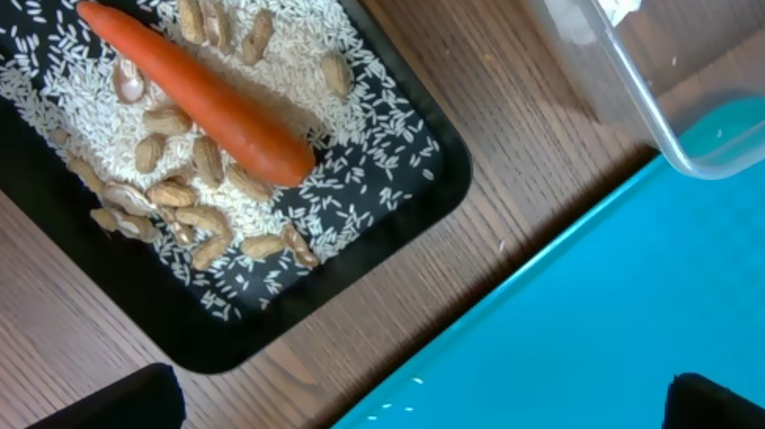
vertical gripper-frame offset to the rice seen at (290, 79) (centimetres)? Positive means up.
1.9
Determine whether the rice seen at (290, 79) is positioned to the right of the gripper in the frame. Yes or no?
No
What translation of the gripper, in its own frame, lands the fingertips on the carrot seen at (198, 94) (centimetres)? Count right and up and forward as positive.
(-10.9, 1.6, 17.4)
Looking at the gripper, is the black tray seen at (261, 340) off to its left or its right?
left
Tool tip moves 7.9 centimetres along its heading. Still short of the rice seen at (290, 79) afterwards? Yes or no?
Yes
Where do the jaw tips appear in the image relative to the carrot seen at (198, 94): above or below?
Below
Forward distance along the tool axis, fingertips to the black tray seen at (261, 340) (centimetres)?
15.2
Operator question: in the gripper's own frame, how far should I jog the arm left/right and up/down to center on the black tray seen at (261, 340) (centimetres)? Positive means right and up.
(-9.1, -11.7)
